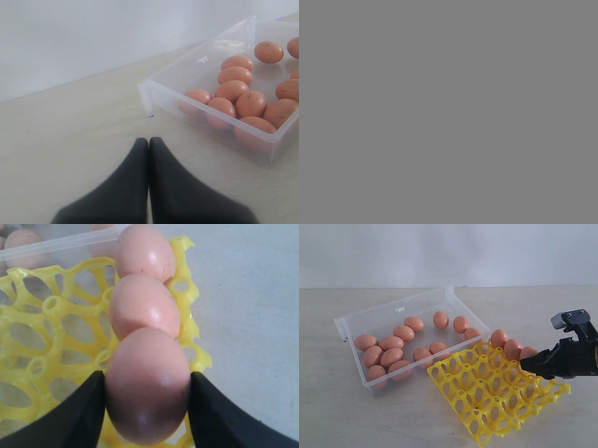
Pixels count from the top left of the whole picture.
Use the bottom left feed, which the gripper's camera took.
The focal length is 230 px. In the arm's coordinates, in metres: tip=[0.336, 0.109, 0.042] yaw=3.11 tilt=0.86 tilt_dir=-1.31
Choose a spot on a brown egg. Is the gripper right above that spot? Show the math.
Brown egg: at (147, 378)
Where the gripper would land: (148, 387)
Error right in the picture ~ 0.009 m
Error up in the picture ~ -0.003 m
Picture right, in the arm's axes = (cos(yaw), sin(yaw)) = (cos(3.11), sin(3.11)) = (-1.000, 0.032)
Picture up, in the arm's axes = (-sin(yaw), cos(yaw)) = (-0.032, -1.000)
Move = error right * picture right + error up * picture up = 0.009 * (-1.000, 0.032) + (-0.003) * (-0.032, -1.000) = (-0.009, 0.003) m
Target = tip + move = (0.336, 0.109) + (-0.009, 0.003) = (0.327, 0.112) m
Length of the move = sqrt((-0.009)**2 + 0.003**2) = 0.009 m
Lined up (within 0.02 m)? 0.009 < 0.02, so yes
